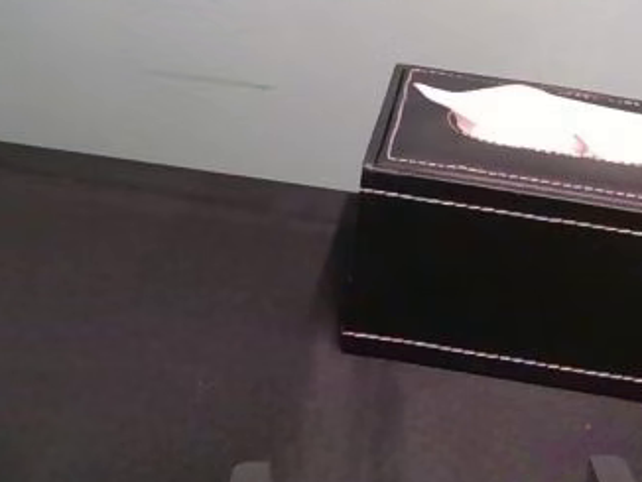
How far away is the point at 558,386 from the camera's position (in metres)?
0.34

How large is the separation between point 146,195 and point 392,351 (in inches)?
7.47

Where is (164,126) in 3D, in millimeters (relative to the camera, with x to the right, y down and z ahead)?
(-153, -113, 779)

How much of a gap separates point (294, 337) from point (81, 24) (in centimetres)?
49.6

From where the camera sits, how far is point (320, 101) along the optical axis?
0.73 meters

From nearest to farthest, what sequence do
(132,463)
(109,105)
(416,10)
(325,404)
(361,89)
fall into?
(132,463) → (325,404) → (416,10) → (361,89) → (109,105)

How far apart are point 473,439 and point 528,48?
1.464 feet

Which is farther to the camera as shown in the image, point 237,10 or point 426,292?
point 237,10

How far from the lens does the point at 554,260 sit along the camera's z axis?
0.31 m

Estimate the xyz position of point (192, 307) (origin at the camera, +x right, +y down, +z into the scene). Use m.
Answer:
(-0.061, 0.032, 0.376)

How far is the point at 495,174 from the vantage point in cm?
30.8

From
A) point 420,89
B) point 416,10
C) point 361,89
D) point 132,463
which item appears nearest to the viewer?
point 132,463

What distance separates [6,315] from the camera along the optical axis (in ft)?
1.19

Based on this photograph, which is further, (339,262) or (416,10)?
(416,10)

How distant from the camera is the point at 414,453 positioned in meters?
0.31

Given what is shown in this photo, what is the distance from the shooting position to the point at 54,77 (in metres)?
0.77

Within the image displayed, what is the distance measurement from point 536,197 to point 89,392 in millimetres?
196

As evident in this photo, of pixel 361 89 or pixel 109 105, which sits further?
pixel 109 105

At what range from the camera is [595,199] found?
296 millimetres

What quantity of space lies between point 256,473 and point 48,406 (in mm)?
176

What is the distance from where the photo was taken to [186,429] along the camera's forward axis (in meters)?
0.31

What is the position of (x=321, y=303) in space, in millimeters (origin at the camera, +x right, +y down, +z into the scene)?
(1, 31, 385)

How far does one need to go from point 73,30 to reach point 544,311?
57.8 centimetres
